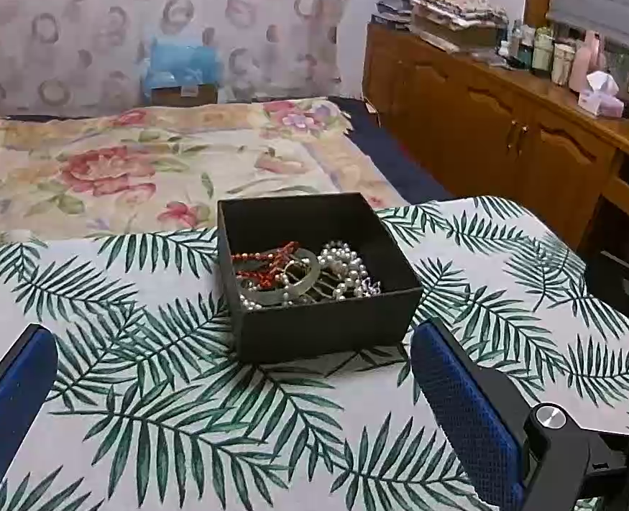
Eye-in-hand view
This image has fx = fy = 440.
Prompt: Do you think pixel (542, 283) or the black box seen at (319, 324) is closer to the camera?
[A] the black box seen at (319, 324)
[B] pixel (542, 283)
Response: [A]

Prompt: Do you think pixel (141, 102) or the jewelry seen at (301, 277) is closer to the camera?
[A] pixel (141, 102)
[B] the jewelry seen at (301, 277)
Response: [B]

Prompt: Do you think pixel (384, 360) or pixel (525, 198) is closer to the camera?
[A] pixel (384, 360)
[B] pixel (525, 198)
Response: [A]

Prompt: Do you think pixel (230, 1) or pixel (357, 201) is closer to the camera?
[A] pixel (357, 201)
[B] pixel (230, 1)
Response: [A]

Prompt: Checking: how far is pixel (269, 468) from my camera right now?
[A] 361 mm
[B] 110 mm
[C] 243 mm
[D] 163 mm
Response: [C]

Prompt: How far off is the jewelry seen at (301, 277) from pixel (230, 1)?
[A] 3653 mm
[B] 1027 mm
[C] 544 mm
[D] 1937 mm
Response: [D]

